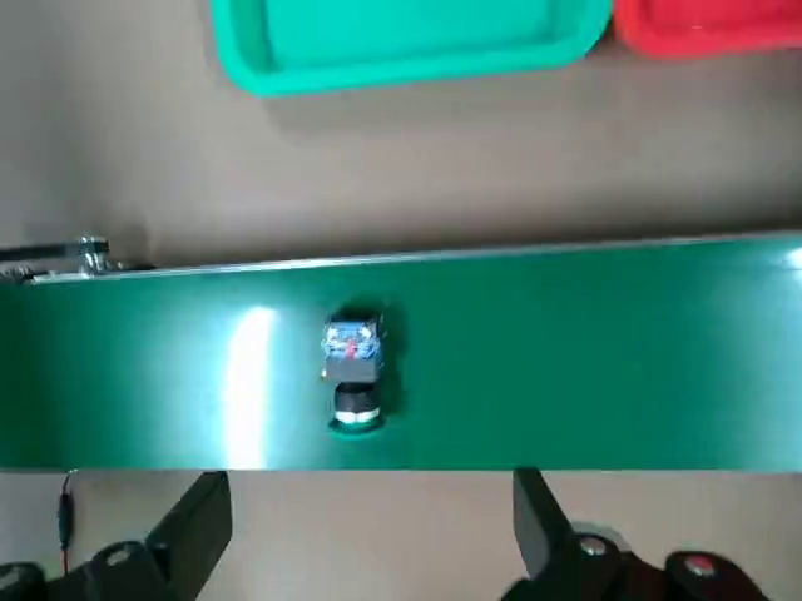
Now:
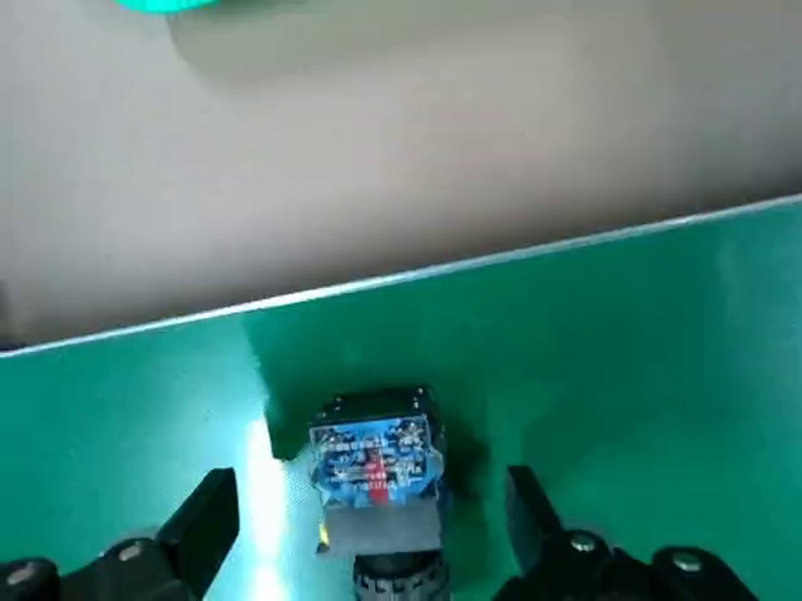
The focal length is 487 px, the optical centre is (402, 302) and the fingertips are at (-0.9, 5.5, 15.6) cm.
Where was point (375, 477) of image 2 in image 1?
[349, 349]
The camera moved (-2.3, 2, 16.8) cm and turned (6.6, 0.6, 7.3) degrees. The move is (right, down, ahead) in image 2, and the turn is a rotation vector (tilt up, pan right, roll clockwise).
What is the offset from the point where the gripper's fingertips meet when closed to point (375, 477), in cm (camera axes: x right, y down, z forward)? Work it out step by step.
Same point in image 1: (349, 349)
Lens distortion: small
Without the rotation = (349, 349) rotated by (-6.6, -0.6, -7.3) degrees = (353, 413)
Disparity in y = 413 - 477 = -64 px
Pixels from centre = 413 - 302 = 111 px
Depth = (focal length * move down - pixels from centre * move ahead) / disparity = (487 * 2 - 111 * 16.8) / (-64) = (974 - 1864.8) / (-64) = -890.8 / (-64) = 13.9 cm
Right of the camera = (x - centre x) * depth / focal length = (375 - 402) * 13.9 / 487 = -0.8 cm
Down from the camera = (y - centre y) * depth / focal length = (477 - 302) * 13.9 / 487 = 5.0 cm
Offset = (right, down, depth) - fingertips = (-0.8, 5.0, 13.9) - (-0.9, 5.5, 15.6) = (0.1, -0.5, -1.7) cm
If I closed now, would that point be between the fingertips? yes
